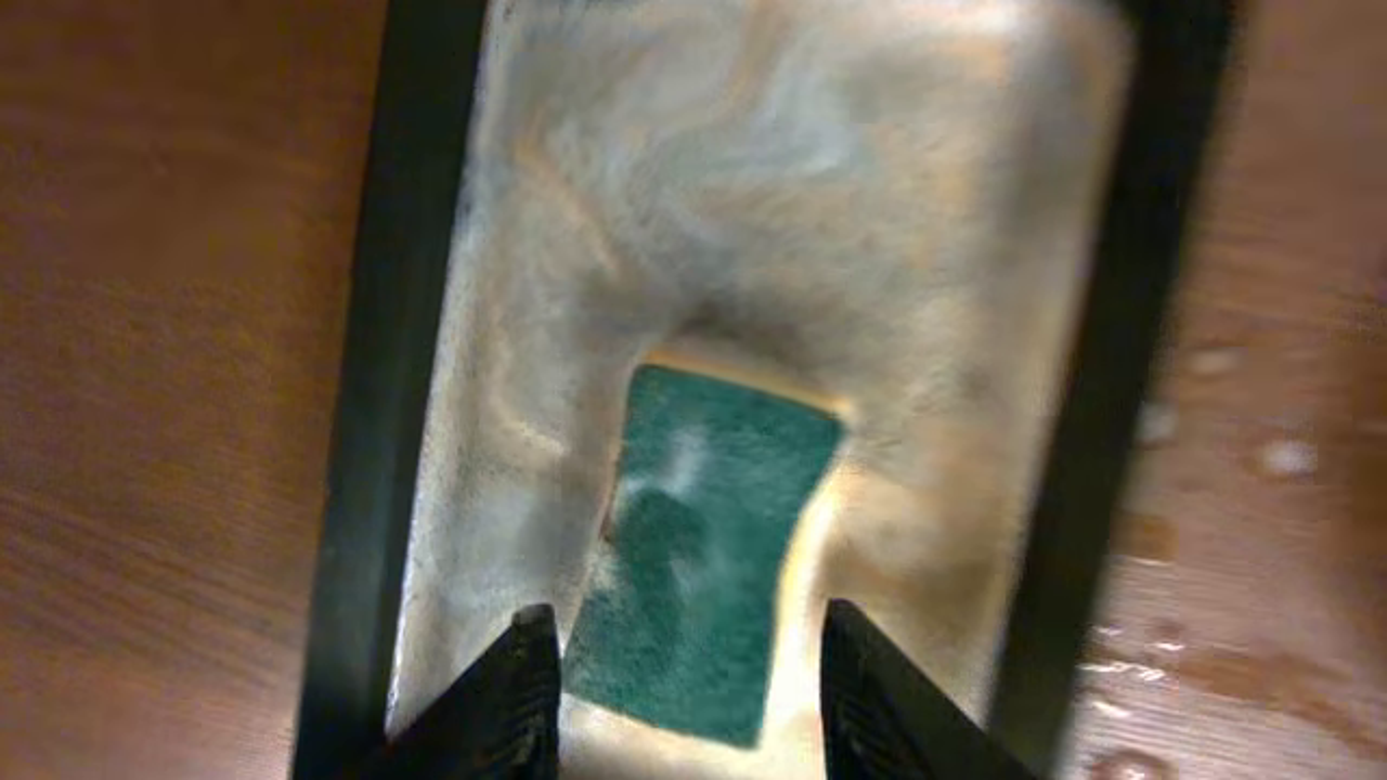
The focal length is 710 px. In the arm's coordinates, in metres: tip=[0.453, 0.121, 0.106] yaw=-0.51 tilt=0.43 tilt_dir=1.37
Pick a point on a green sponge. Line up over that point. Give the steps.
Green sponge: at (707, 553)
Where the gripper would land: (734, 514)
Offset right in the picture ≈ -0.007 m
Offset up in the picture ≈ -0.011 m
Picture right, in the arm's axes = (cos(yaw), sin(yaw)) = (cos(-0.51), sin(-0.51)) = (0.873, -0.488)
Picture up, in the arm's axes = (-sin(yaw), cos(yaw)) = (0.488, 0.873)
Move = offset right × picture right + offset up × picture up = -0.007 × (0.873, -0.488) + (-0.011) × (0.488, 0.873) = (-0.011, -0.006) m
New position = tip + move = (0.453, 0.121) + (-0.011, -0.006) = (0.442, 0.115) m
Length of the move = √((-0.011)² + (-0.006)²) = 0.013 m
Already lined up (within 0.02 m)? 0.013 < 0.02, so yes
